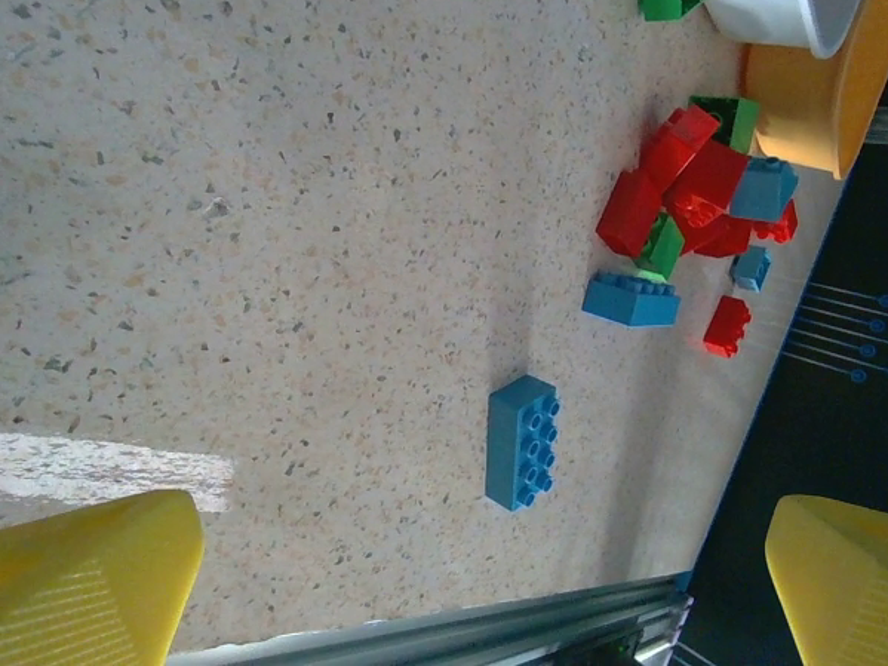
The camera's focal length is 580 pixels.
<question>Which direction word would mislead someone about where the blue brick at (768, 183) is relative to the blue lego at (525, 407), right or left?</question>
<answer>Left</answer>
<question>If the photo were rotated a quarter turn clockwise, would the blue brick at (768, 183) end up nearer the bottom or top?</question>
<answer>Bottom</answer>
